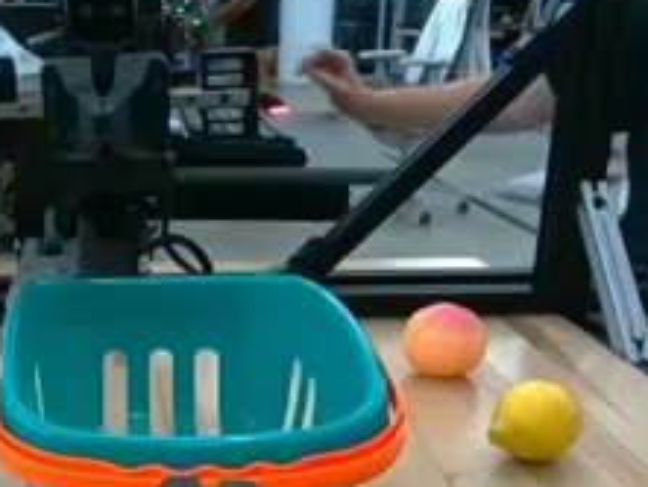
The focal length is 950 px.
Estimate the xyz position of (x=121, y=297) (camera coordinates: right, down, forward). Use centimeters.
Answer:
(-11.0, 2.9, 51.0)

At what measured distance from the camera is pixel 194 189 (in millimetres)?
1004

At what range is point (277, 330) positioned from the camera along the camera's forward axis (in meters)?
0.504

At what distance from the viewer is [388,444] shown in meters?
0.351

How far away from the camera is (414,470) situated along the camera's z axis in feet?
1.735

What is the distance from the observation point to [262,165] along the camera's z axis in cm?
106.1

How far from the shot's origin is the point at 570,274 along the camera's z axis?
81.8cm

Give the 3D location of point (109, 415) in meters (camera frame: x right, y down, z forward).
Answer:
(-0.116, 0.093, 0.503)

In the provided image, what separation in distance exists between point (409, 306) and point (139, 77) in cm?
33.6

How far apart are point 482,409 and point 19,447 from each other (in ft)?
1.171

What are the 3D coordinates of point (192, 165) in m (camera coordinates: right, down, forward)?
(-0.145, -0.084, 1.040)

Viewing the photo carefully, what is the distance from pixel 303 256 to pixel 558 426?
12.02 inches

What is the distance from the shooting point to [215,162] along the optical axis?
1.054 meters

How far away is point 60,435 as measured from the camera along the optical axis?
0.329 m

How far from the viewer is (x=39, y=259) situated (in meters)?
0.818
